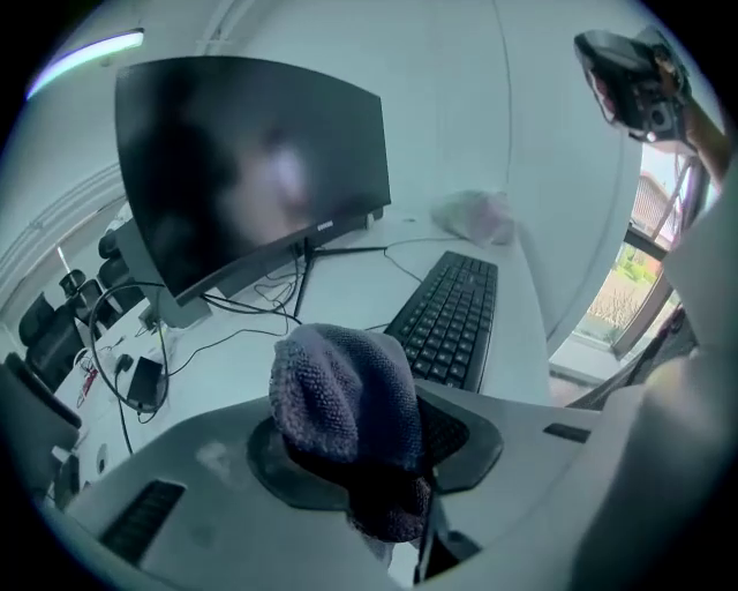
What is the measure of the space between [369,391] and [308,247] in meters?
0.43

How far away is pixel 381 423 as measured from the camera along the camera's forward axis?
0.270 feet

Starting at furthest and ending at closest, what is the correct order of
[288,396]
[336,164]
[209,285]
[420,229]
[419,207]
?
[419,207]
[420,229]
[336,164]
[209,285]
[288,396]

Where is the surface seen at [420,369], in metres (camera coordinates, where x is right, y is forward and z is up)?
(0.052, 0.174, -0.081)

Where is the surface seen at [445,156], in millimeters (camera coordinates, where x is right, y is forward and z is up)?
(340, 641, 637)

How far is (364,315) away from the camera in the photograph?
0.922ft

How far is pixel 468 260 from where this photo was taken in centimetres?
37.4

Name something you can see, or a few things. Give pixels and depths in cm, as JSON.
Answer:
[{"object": "big dark monitor", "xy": [249, 173], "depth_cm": 20.3}, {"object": "bunched blue-grey cloth", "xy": [346, 404], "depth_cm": 7.9}]

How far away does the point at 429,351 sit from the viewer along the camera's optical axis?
0.19m

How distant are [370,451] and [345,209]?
0.44 metres

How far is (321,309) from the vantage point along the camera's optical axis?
298 mm

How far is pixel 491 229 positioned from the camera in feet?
1.49

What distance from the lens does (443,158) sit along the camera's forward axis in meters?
0.65

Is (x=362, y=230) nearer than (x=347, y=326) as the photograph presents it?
No

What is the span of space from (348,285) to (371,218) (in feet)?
1.43

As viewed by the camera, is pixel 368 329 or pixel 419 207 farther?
pixel 419 207

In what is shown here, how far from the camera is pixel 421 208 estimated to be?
83.8 centimetres

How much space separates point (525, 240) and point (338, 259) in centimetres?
82.4
